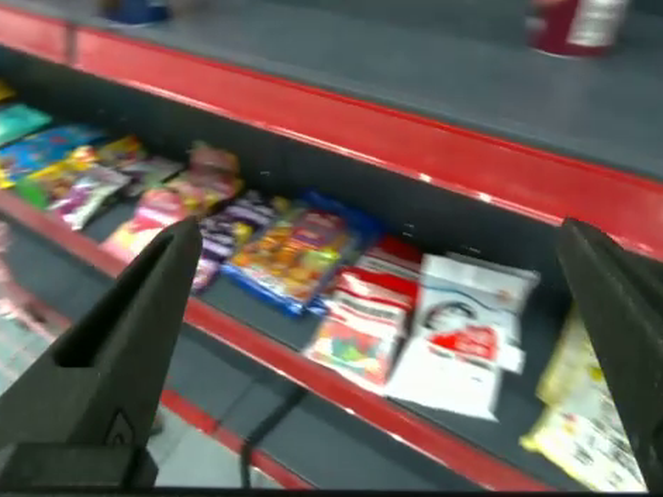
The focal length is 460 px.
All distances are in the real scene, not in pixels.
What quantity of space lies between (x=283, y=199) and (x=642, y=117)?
25.28 inches

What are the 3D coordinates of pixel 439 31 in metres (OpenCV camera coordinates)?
(0.102, -0.202, 0.430)

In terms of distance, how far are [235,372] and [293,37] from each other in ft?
2.806

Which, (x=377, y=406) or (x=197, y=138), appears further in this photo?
(x=197, y=138)

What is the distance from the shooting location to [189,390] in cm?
108.3

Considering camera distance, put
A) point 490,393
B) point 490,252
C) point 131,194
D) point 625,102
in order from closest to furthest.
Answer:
1. point 625,102
2. point 490,393
3. point 490,252
4. point 131,194

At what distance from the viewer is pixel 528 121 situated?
0.296m

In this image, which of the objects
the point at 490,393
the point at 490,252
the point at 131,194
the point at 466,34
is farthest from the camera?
the point at 131,194

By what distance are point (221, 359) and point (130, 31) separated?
839 millimetres

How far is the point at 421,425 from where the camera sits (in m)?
0.586

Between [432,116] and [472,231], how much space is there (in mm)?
459

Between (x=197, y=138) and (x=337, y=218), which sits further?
(x=197, y=138)

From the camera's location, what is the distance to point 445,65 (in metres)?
0.367

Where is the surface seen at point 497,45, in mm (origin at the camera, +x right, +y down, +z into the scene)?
(145, -176, 399)

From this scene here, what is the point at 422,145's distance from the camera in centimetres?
31.2

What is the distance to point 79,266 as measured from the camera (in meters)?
1.342

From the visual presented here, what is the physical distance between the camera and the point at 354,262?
76.5cm

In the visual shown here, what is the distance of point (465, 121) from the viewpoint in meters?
0.299

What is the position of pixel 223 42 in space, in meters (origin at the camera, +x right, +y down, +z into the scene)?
(-0.092, -0.177, 0.403)

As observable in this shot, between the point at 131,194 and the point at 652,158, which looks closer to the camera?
the point at 652,158

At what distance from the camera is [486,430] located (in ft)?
1.884

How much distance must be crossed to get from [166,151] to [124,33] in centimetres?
66.5

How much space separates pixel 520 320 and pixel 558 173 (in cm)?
46.7
